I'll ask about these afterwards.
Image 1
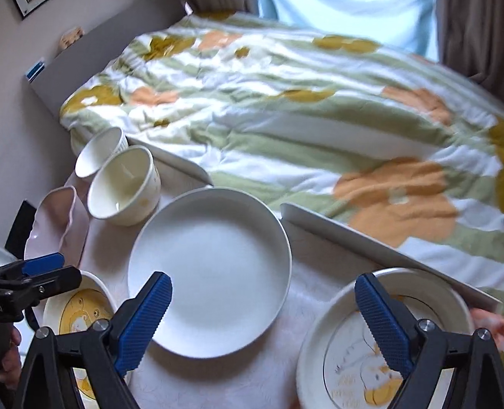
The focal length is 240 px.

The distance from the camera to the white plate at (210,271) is 223 mm.
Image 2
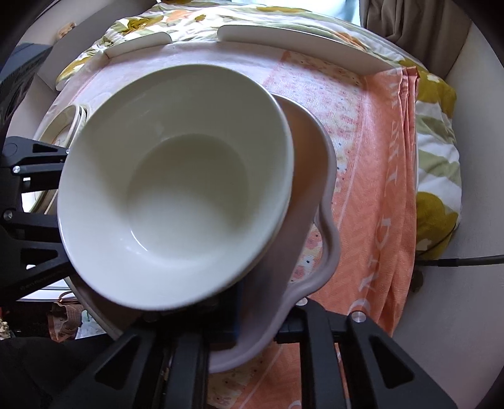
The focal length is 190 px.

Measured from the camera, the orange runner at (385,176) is 127 mm away.
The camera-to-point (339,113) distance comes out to 151 mm.
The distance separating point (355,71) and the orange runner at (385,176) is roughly 149 mm.
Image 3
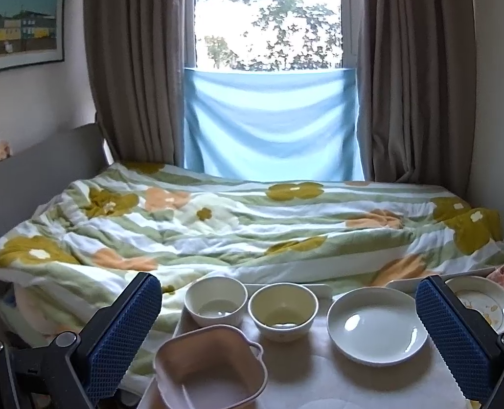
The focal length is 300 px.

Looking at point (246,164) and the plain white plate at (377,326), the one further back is point (246,164).
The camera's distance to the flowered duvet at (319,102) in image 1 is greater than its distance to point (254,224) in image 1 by 235 mm.
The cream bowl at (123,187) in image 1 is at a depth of 306 mm.
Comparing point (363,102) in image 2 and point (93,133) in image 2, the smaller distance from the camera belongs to point (93,133) in image 2.
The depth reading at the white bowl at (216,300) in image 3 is 565 mm.
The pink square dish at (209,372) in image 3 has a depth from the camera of 420 mm.
